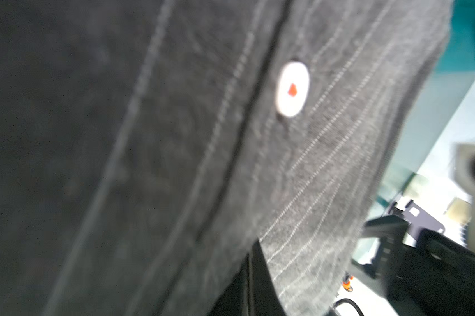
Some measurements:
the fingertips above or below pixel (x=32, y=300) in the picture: above
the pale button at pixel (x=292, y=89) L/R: right
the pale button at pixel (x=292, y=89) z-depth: 67 mm
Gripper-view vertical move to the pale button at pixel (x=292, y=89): up
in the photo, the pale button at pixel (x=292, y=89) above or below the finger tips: above
